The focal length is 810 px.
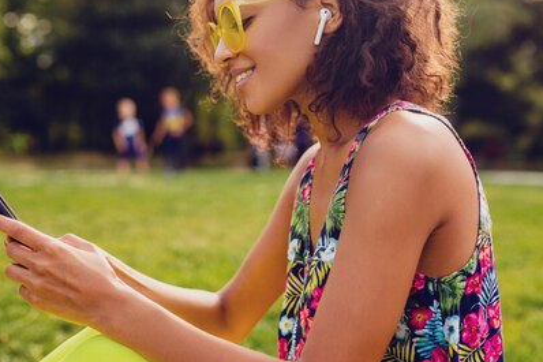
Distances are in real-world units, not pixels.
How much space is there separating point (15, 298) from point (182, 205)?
16.4 feet

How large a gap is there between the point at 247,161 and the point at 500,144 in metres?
10.7

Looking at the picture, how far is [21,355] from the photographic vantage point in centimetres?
353

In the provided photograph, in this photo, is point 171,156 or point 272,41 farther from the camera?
point 171,156

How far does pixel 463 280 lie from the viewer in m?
1.48

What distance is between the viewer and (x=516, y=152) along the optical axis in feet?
107

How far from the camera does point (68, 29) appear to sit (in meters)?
29.4

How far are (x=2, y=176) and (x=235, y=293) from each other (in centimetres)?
1286

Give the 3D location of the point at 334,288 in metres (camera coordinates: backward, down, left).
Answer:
(-1.35, 0.18, -0.11)

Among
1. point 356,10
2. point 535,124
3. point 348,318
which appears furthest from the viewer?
point 535,124

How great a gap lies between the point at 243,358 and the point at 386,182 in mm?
384

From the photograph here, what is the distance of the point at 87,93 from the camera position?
30276 mm

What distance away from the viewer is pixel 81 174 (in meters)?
16.9

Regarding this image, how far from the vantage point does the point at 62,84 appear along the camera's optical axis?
30.5 metres

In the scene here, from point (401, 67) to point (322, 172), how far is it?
10.8 inches

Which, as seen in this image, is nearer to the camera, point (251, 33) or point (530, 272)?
point (251, 33)

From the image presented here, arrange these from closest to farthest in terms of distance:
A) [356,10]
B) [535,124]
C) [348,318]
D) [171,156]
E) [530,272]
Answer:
[348,318] → [356,10] → [530,272] → [171,156] → [535,124]

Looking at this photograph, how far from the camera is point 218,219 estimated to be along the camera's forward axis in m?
8.37

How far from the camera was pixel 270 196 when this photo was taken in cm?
1097

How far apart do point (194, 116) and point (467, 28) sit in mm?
28645

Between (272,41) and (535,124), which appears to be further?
(535,124)

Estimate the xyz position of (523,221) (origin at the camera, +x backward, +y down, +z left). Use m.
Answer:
(-9.24, 0.47, -2.86)

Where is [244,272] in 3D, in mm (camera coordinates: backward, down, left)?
(-2039, 232, 68)
